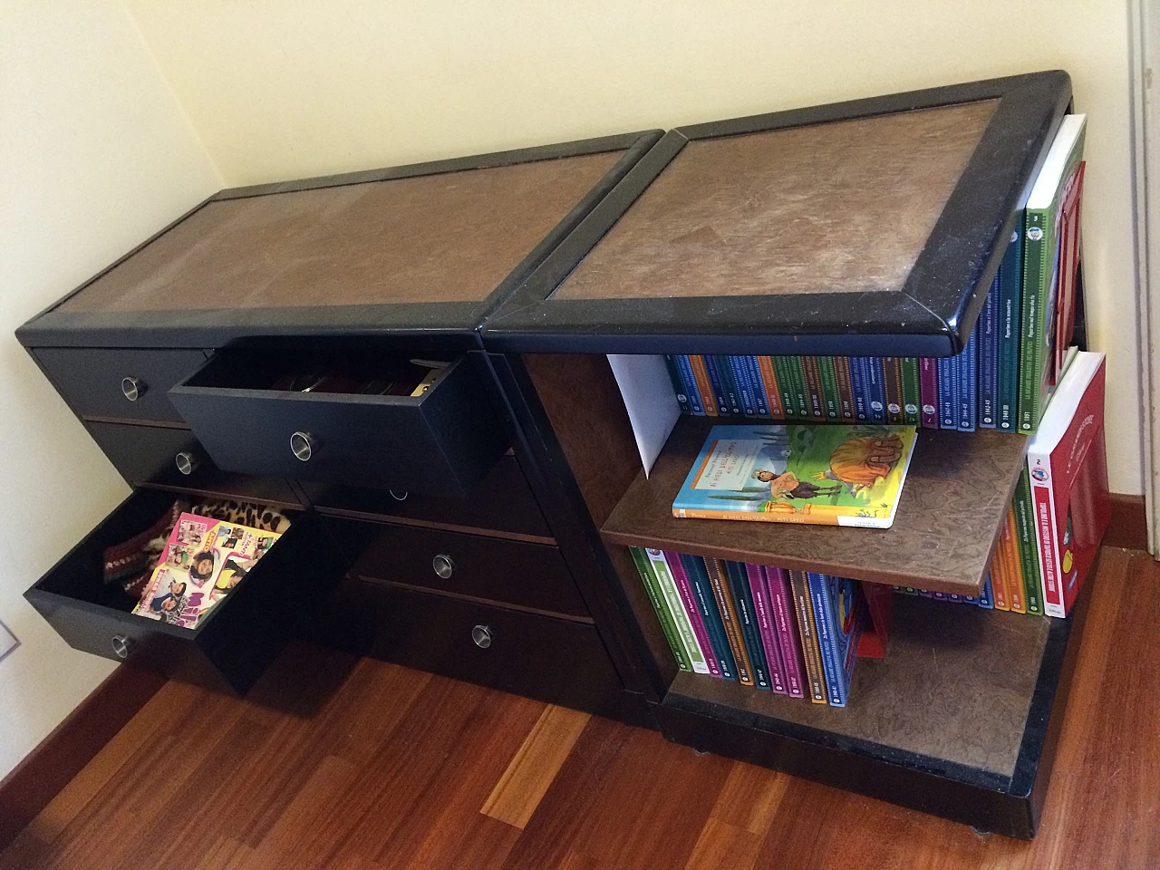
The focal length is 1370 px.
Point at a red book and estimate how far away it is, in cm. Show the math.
Position in the image: (1071, 483)
Endpoints: (1059, 615), (1080, 352)
Apparent size = sqrt((1080 - 1059)**2 + (615 - 352)**2) = 264 px
Actual size ~ 28.2 cm
Distance = focal length * actual size / apparent size = 1370 * 28.2 / 264 = 146.3 cm
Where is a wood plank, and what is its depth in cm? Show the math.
Position in the image: (883, 555)
Endpoints: (608, 517), (1005, 514)
Apparent size = sqrt((1005 - 608)**2 + (517 - 514)**2) = 397 px
Actual size ~ 39.3 cm
Distance = focal length * actual size / apparent size = 1370 * 39.3 / 397 = 135.6 cm
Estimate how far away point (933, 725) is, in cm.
146.9
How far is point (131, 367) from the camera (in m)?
1.663
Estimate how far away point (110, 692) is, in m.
1.988
